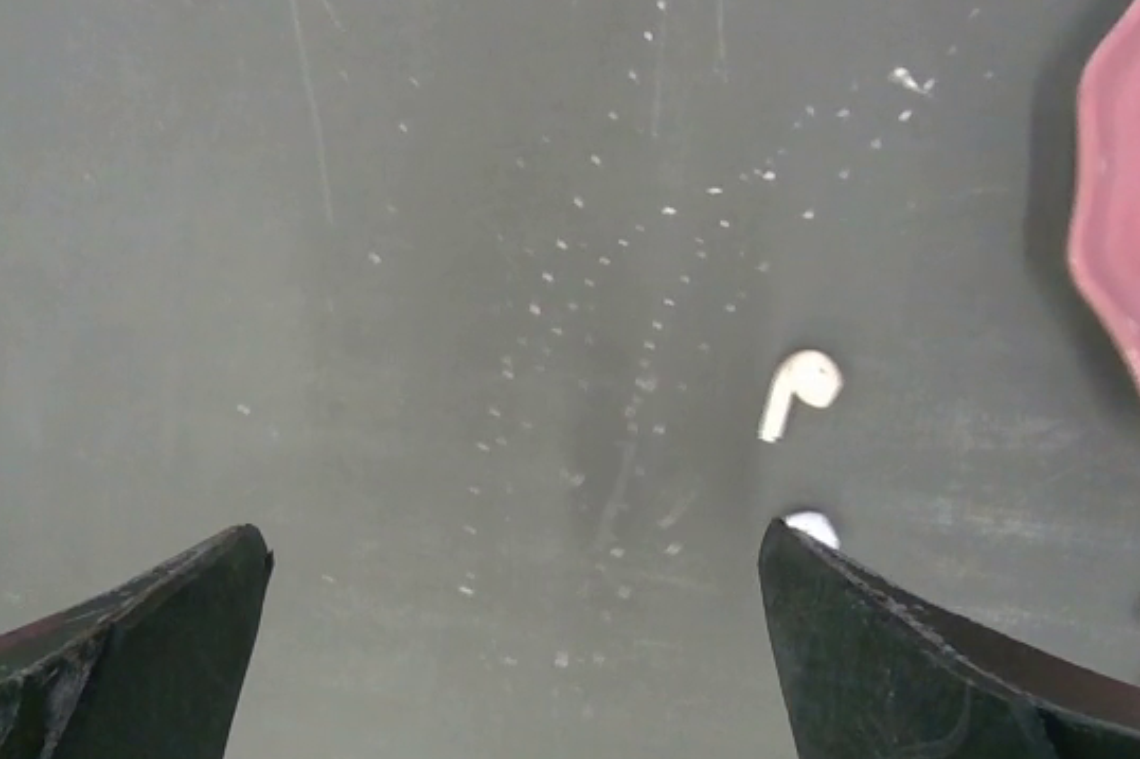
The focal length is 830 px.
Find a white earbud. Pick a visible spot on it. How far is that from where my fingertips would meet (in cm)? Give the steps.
Where the fingertips would meet: at (512, 541), depth ≈ 14.9 cm
White earbud: at (810, 378), depth ≈ 25.1 cm
Ahead = object depth - fingertip depth = 25.1 - 14.9 = 10.2 cm
Right of the fingertips ≈ 8.8 cm
Down from the fingertips ≈ -3.5 cm
Straight-line distance = √(ahead² + right² + down²) = √(10.2² + 8.8² + (-3.5)²) = 13.9 cm
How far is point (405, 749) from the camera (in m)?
0.307
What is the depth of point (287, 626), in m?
0.319
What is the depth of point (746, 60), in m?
0.265
